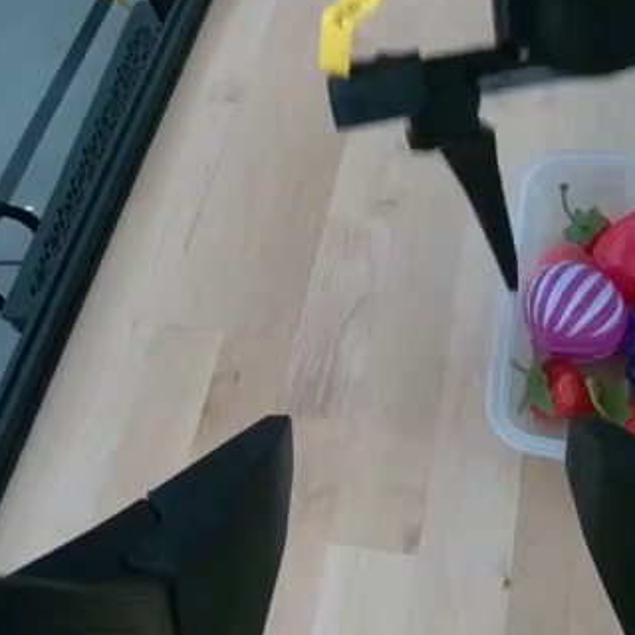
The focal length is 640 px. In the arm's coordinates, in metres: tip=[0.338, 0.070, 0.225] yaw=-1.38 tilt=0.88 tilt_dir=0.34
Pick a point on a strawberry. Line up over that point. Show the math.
Strawberry: at (558, 399)
Going straight down, the gripper lands at: (489, 614)
Error right in the picture: about 0.044 m
Error up in the picture: about 0.094 m
Picture right, in the arm's axes = (cos(yaw), sin(yaw)) = (cos(-1.38), sin(-1.38)) = (0.190, -0.982)
Picture up, in the arm's axes = (-sin(yaw), cos(yaw)) = (0.982, 0.190)
Move = error right * picture right + error up * picture up = 0.044 * (0.190, -0.982) + 0.094 * (0.982, 0.190) = (0.101, -0.025) m
Goal = tip + move = (0.338, 0.070) + (0.101, -0.025) = (0.439, 0.045) m
Length of the move = sqrt(0.101^2 + (-0.025)^2) = 0.104 m
Lined up to begin with (within 0.02 m)? 0.104 >= 0.02, so no
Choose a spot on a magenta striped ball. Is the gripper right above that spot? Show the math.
Magenta striped ball: at (572, 300)
Going straight down, the gripper lands at: (489, 614)
Error right in the picture: about 0.055 m
Error up in the picture: about 0.135 m
Picture right, in the arm's axes = (cos(yaw), sin(yaw)) = (cos(-1.38), sin(-1.38)) = (0.190, -0.982)
Picture up, in the arm's axes = (-sin(yaw), cos(yaw)) = (0.982, 0.190)
Move = error right * picture right + error up * picture up = 0.055 * (0.190, -0.982) + 0.135 * (0.982, 0.190) = (0.143, -0.028) m
Goal = tip + move = (0.338, 0.070) + (0.143, -0.028) = (0.481, 0.042) m
Length of the move = sqrt(0.143^2 + (-0.028)^2) = 0.146 m
Lined up (within 0.02 m)? 0.146 >= 0.02, so no
